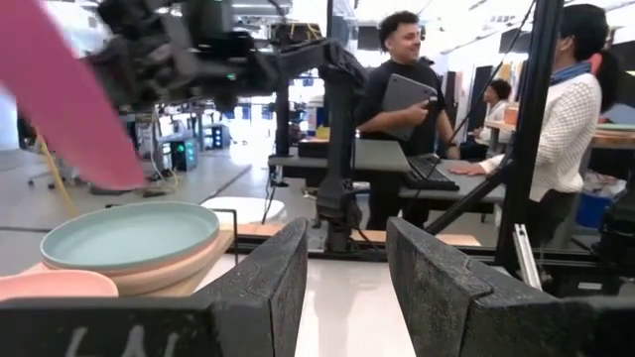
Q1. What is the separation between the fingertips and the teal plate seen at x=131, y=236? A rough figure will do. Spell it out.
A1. forty centimetres

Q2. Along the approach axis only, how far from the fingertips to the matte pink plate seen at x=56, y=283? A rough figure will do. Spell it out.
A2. thirteen centimetres

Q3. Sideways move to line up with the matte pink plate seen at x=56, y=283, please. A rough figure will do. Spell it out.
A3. left twenty-four centimetres

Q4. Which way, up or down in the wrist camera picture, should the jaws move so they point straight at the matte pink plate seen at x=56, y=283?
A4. down

